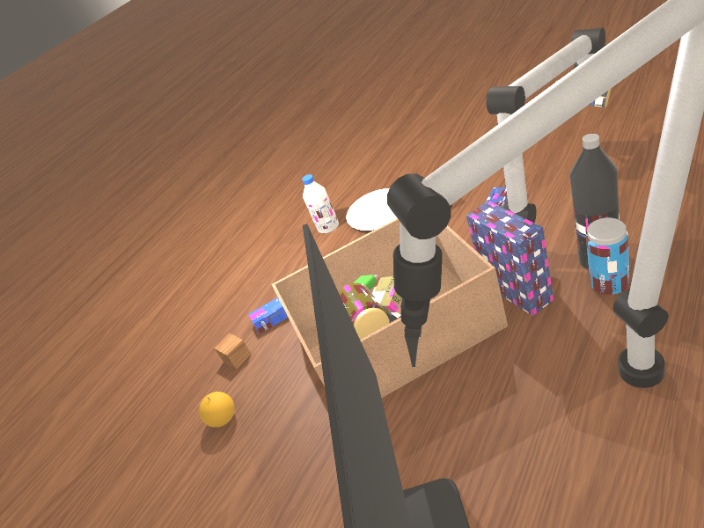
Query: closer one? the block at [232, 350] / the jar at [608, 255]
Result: jar
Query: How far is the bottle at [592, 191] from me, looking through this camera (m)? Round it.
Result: 1.2
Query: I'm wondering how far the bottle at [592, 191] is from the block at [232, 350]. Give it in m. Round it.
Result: 0.9
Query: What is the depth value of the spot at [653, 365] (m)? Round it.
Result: 1.1
